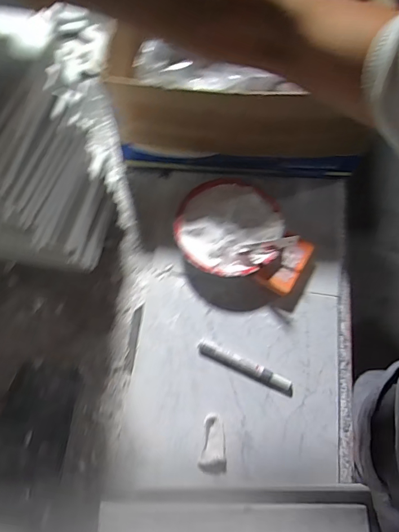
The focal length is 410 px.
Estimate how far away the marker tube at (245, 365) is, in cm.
60.2
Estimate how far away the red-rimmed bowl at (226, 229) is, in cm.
64.3
